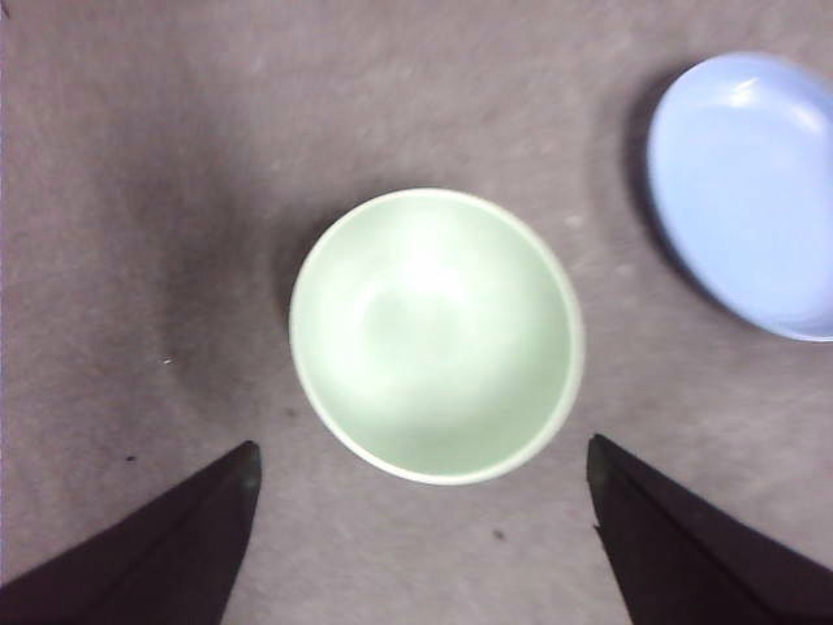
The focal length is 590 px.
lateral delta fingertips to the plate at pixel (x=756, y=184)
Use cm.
For the plate at pixel (x=756, y=184): 22.3 centimetres right.
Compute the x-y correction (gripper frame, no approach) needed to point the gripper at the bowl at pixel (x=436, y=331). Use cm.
Shift 0.5 centimetres right and 5.1 centimetres down.
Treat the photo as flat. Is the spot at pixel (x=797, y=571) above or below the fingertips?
The spot at pixel (x=797, y=571) appears below the fingertips in the photo.
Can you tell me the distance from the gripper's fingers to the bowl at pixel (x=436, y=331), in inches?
Distance is 7.9 inches.
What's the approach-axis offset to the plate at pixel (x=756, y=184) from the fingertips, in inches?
I'd say 11.9 inches.
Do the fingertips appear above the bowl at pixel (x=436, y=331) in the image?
No.
